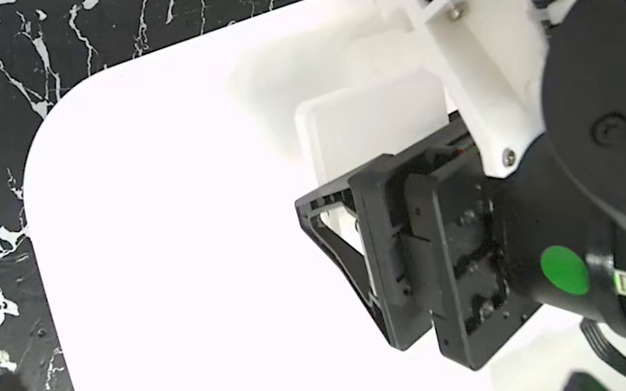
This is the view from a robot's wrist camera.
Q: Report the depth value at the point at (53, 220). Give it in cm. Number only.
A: 23.0
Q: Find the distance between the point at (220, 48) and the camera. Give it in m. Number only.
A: 0.258
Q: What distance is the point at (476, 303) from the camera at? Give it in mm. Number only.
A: 191
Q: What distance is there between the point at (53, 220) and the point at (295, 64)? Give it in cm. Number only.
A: 15.1
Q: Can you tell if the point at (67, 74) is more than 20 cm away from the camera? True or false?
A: True.
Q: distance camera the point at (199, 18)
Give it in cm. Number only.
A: 32.0
